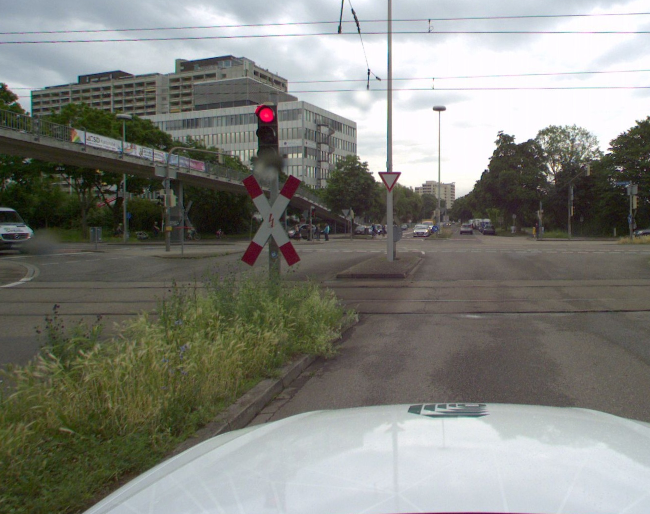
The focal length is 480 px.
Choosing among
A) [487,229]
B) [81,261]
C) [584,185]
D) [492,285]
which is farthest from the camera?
[487,229]

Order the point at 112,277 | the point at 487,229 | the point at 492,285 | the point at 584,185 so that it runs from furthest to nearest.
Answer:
the point at 487,229 > the point at 584,185 > the point at 112,277 > the point at 492,285

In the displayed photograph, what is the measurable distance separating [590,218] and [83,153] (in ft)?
174

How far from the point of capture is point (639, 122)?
155ft

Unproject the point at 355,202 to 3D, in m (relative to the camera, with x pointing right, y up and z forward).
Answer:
(3.68, 5.71, 51.60)

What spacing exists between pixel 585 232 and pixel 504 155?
15.4 m

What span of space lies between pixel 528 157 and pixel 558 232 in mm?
16077

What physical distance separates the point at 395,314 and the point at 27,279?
12.7m

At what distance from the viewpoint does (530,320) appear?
7049 millimetres

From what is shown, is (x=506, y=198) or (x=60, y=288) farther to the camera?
(x=506, y=198)

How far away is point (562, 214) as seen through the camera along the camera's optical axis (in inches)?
2401

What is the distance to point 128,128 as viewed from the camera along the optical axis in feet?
196

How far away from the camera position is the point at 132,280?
1527cm

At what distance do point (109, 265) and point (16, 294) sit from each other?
7274 millimetres

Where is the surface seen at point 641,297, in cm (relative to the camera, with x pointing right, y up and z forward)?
(639, -86, 856)

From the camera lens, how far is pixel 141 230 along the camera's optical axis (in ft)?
238

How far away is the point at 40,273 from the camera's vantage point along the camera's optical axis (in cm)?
1833

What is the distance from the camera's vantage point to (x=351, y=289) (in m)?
11.4

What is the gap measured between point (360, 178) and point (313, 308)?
45458mm

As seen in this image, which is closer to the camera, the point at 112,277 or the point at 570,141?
the point at 112,277

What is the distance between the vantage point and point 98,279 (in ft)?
52.5

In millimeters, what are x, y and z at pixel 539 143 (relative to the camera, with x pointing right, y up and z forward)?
(31519, 16456, 64469)

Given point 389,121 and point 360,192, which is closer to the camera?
point 389,121
